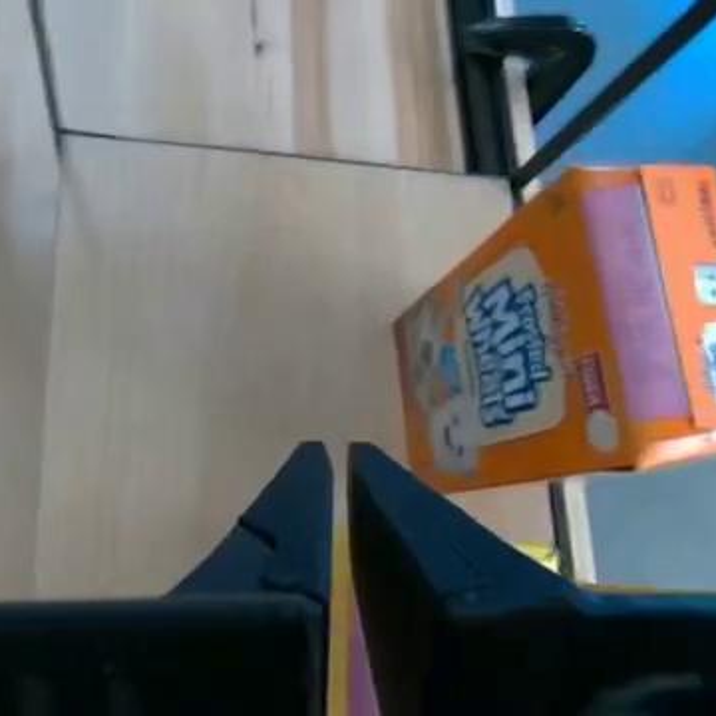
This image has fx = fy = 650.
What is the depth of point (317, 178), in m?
0.269
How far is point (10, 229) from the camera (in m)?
0.282
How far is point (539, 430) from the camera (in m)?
0.168
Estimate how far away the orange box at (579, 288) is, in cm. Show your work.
True size ≈ 6.9 cm
Endpoints: (566, 174), (602, 470)
Size in pixels = √((602 - 566)² + (470 - 174)²) = 298 px
Distance from the camera = focal length × true size / size in pixels = 650 × 6.9 / 298 = 15.1 cm
